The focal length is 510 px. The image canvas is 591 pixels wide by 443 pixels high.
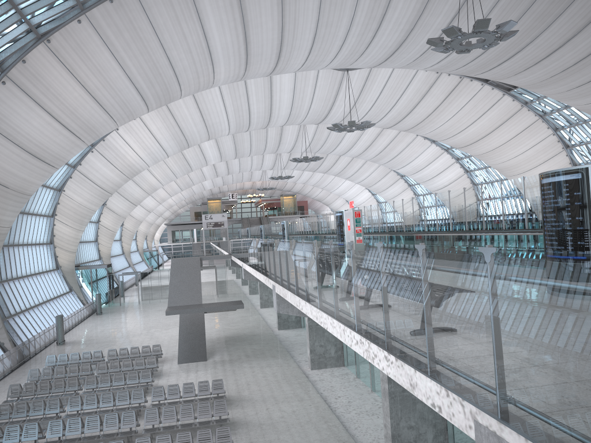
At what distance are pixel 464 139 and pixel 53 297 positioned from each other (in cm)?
4064

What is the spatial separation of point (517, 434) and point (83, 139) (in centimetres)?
2934

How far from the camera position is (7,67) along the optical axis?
72.7 feet

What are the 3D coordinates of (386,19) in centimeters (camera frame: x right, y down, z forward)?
(504, -1114, 2818)

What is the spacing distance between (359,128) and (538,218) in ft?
101

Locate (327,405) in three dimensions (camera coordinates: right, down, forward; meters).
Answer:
(1.12, 6.47, 17.96)

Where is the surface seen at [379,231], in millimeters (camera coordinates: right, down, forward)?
(3799, 457, 23155)

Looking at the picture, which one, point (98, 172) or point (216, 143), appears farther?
point (216, 143)

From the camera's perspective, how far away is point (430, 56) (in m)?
33.0

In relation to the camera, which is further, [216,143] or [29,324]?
[216,143]

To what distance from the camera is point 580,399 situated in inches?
95.3

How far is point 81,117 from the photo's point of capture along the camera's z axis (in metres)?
26.6

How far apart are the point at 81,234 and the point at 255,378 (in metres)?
30.8

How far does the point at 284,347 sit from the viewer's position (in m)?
27.8

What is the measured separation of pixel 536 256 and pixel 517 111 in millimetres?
49488

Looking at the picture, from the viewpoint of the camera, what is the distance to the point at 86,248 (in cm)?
5614

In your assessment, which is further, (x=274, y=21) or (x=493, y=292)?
(x=274, y=21)

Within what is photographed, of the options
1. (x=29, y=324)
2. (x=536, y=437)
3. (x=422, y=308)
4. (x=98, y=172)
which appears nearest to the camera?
(x=536, y=437)

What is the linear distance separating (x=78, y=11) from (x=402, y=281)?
22.2 m

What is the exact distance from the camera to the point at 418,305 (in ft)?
13.7

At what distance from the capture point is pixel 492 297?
3.11 meters

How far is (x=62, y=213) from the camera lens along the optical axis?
42.7 m

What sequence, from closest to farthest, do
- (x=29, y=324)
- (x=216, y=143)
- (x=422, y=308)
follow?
1. (x=422, y=308)
2. (x=29, y=324)
3. (x=216, y=143)
